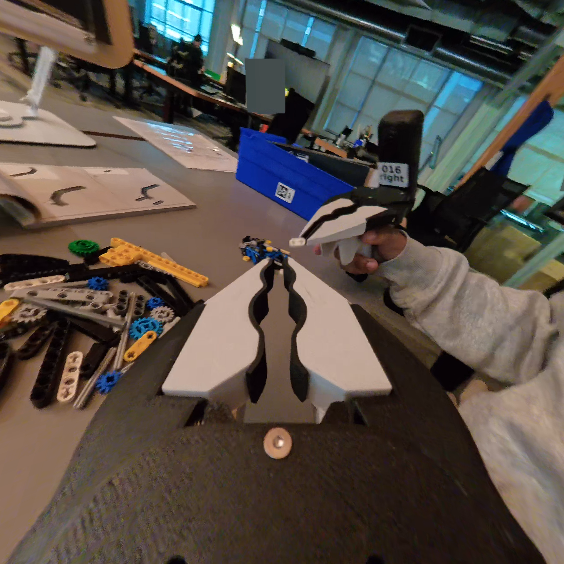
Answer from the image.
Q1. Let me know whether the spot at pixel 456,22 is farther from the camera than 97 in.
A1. yes

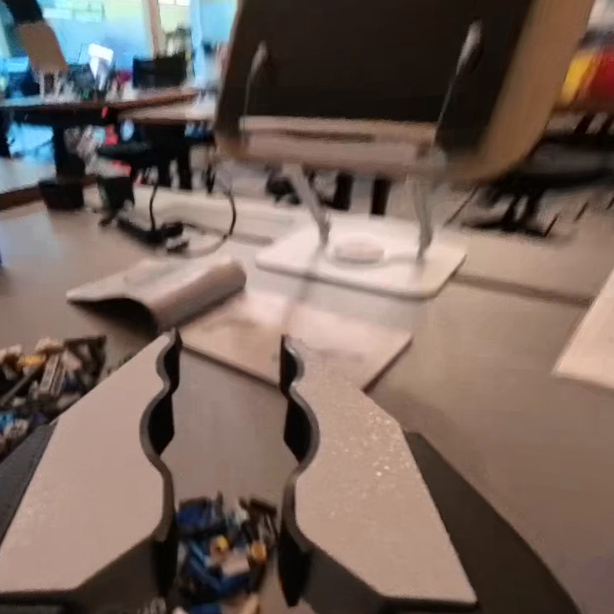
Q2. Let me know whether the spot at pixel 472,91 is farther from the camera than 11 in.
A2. yes

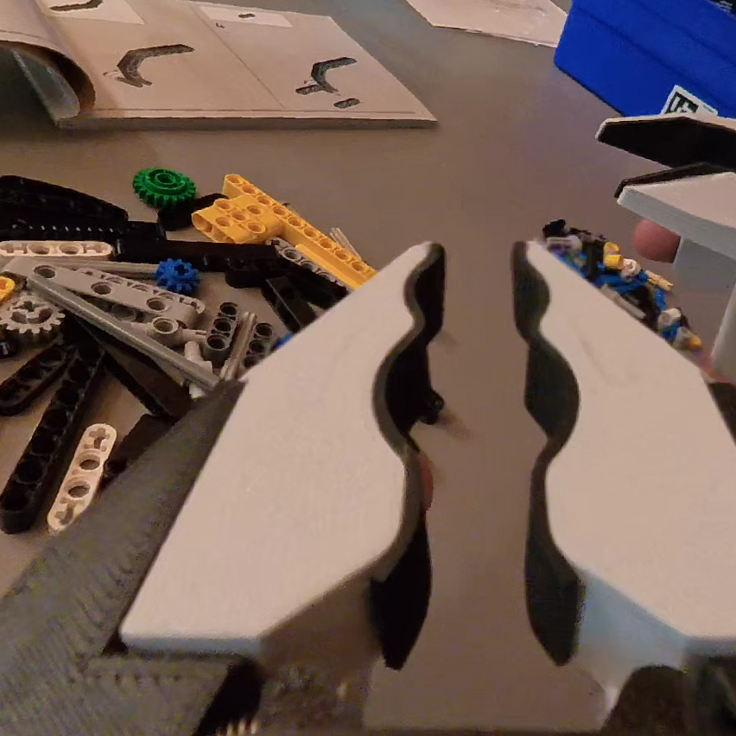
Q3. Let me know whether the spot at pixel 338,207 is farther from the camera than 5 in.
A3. yes

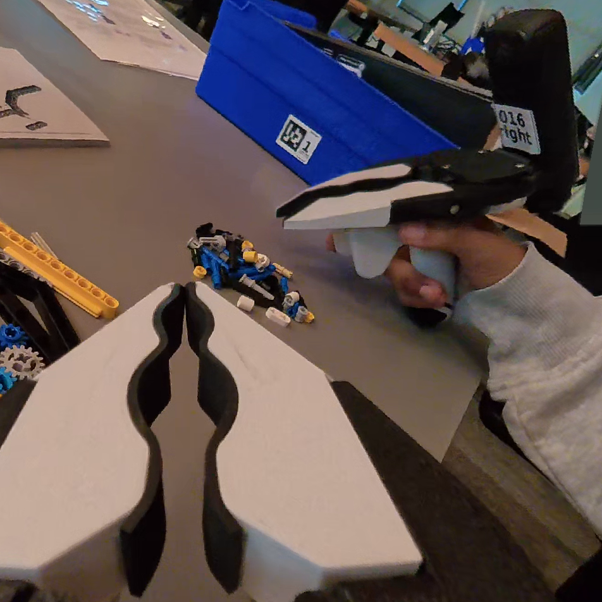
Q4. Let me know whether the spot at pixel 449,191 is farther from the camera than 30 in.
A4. no

